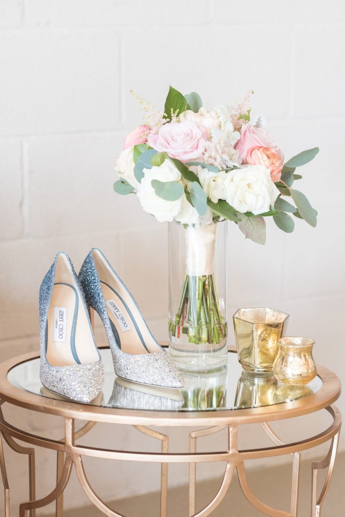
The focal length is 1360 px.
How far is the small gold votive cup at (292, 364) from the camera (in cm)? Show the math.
Edge pixels: (295, 336), (295, 385)
Actual span parallel to the image plane ≈ 8.0 cm
Apparent span = 385 − 336 = 49 px
Depth = focal length × actual span / apparent span = 1360 × 8.0 / 49 = 222.0 cm
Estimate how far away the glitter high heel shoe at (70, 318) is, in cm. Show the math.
Edge pixels: (67, 255), (70, 400)
Actual span parallel to the image plane ≈ 24.5 cm
Apparent span = √((70 − 67)² + (400 − 255)²) = 145 px
Depth = focal length × actual span / apparent span = 1360 × 24.5 / 145 = 229.8 cm
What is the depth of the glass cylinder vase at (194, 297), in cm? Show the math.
Edge pixels: (198, 226), (197, 372)
Actual span parallel to the image plane ≈ 24.9 cm
Apparent span = √((198 − 197)² + (372 − 226)²) = 146 px
Depth = focal length × actual span / apparent span = 1360 × 24.9 / 146 = 231.9 cm
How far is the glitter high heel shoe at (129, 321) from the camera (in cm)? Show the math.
Edge pixels: (92, 248), (180, 388)
Actual span parallel to the image plane ≈ 28.5 cm
Apparent span = √((180 − 92)² + (388 − 248)²) = 165 px
Depth = focal length × actual span / apparent span = 1360 × 28.5 / 165 = 234.9 cm
